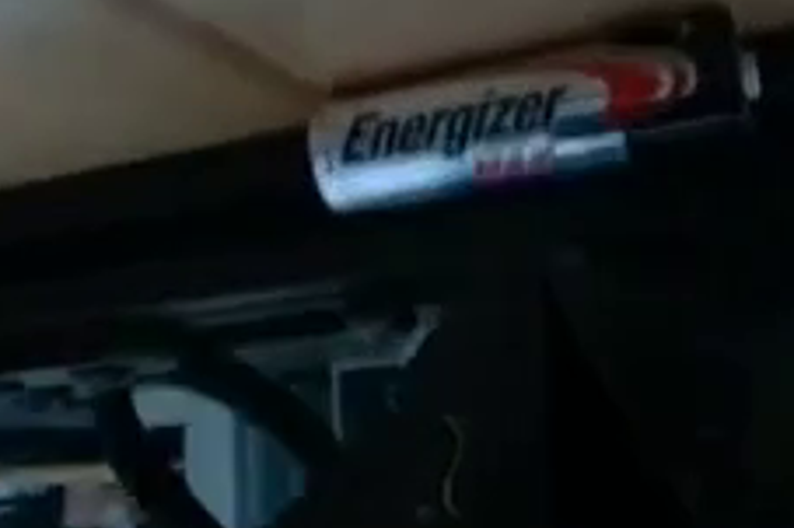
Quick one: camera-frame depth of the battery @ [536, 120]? approx. 12.2 cm
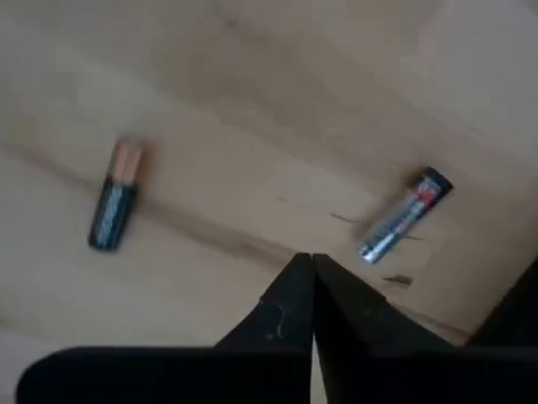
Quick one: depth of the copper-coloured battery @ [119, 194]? approx. 14.4 cm
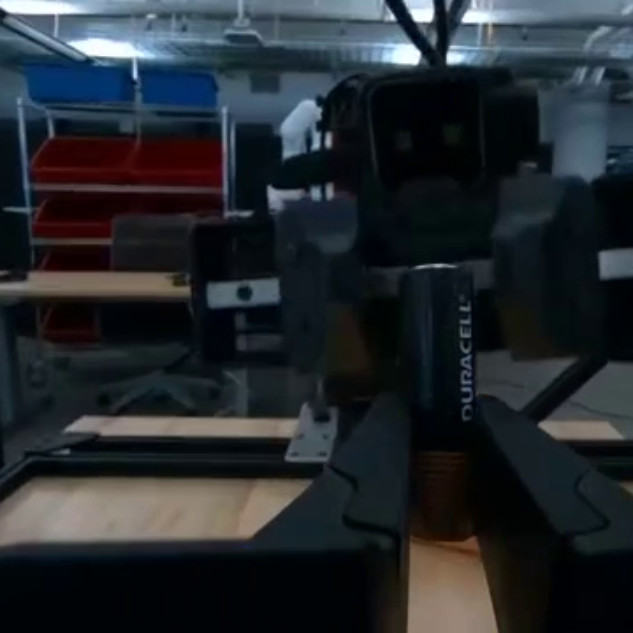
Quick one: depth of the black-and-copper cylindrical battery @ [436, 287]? approx. 10.4 cm
